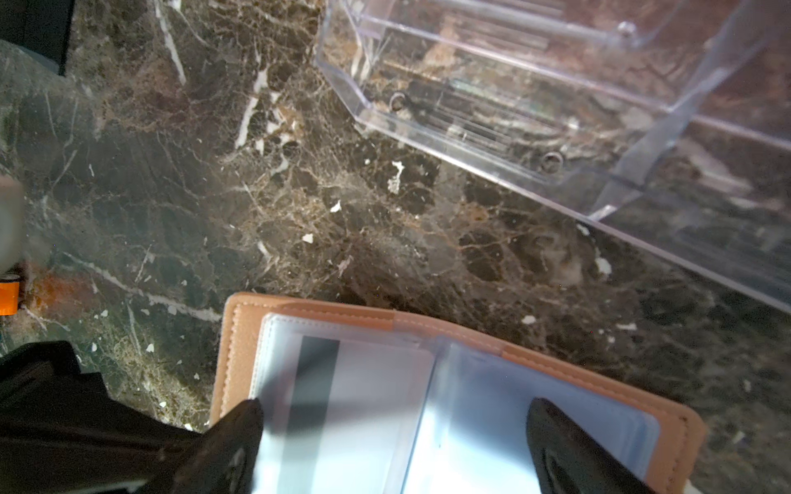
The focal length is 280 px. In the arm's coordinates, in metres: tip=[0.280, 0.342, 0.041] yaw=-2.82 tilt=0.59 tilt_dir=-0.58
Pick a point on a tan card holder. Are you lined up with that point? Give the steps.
Tan card holder: pixel (682, 429)
Where the gripper would land: (397, 403)
Gap right in the image ≈ 0.088 m
Gap up in the image ≈ -0.001 m
Image right, in the arm's axes = (cos(yaw), sin(yaw)) = (cos(-2.82), sin(-2.82)) = (-0.949, -0.316)
Image up, in the arm's axes = (-sin(yaw), cos(yaw)) = (0.316, -0.949)
Move = gap right × image right + gap up × image up = 0.088 × (-0.949, -0.316) + (-0.001) × (0.316, -0.949) = (-0.084, -0.027) m
Goal = tip + move = (0.280, 0.342) + (-0.084, -0.027) = (0.196, 0.315) m
Distance to move = √((-0.084)² + (-0.027)²) = 0.088 m
Lined up (within 0.02 m)? 0.088 ≥ 0.02, so no
